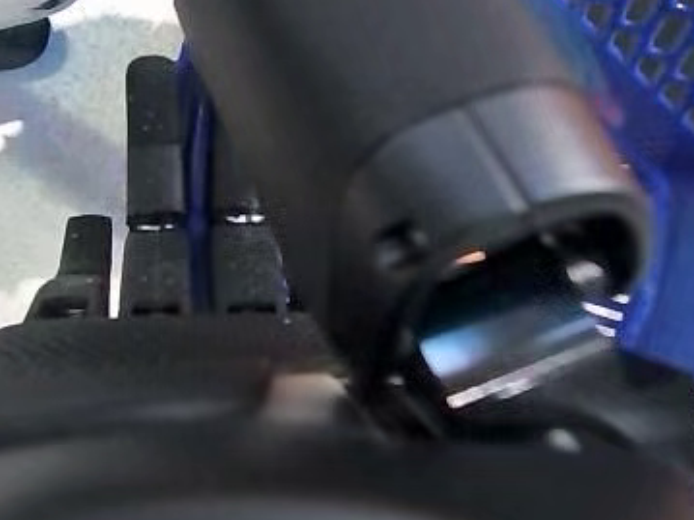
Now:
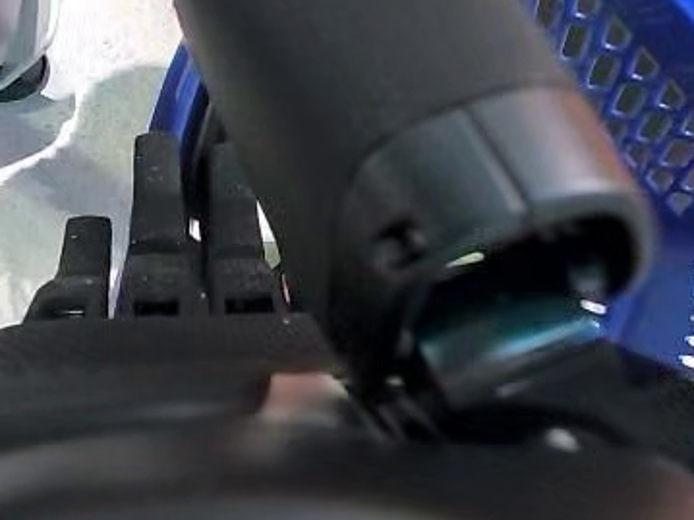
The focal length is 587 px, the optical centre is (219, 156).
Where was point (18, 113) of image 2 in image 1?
[20, 83]
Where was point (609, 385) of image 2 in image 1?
on the gripper
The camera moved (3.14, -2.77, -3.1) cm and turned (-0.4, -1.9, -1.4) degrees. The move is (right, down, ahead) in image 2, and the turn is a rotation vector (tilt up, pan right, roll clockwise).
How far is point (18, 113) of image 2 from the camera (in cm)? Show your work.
In image 1: (20, 83)
Lens distortion: small
Corrected for the turn = (20, 83) rotated by (0.4, 1.9, 1.4) degrees = (43, 75)
Shift in y = 75 - 113 = -38 px
Pixels from centre = 75 - 156 = -81 px
Depth = (focal length * move down - pixels from centre * move ahead) / shift = (587 * (-2.77) - (-81) * (-3.1)) / (-38) = (-1625.99 - 251.1) / (-38) = -1877.09 / (-38) = 49.4 cm
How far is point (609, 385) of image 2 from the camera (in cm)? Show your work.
In image 1: it moves with the camera, so can't triangulate
Depth: about 5.5 cm
